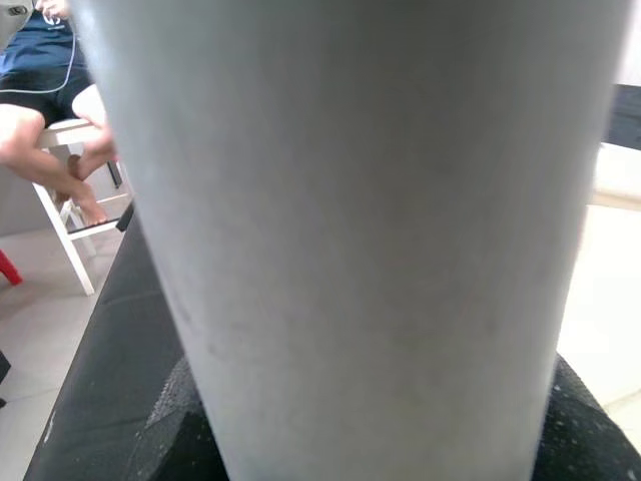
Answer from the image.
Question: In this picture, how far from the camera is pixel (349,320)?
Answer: Its depth is about 50 millimetres.

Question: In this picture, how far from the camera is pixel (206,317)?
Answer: 57 millimetres from the camera.

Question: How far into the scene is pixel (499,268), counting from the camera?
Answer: It's roughly 48 millimetres from the lens.

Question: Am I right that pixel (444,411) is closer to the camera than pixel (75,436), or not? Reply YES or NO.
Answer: YES

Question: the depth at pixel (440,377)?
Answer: Close to 54 millimetres.

